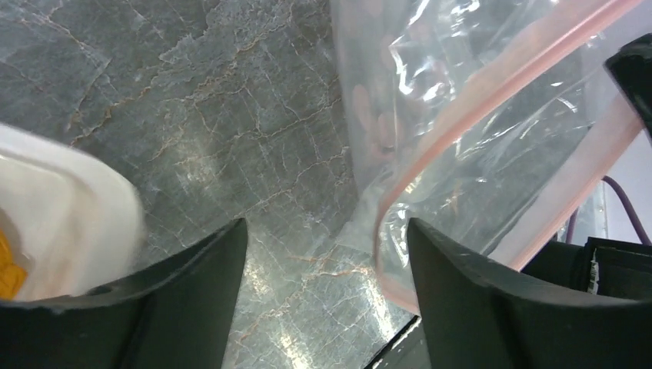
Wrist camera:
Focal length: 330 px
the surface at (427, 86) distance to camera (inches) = 10
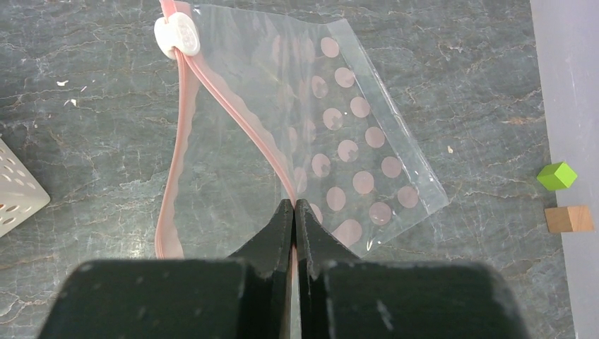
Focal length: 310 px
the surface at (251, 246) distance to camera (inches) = 3
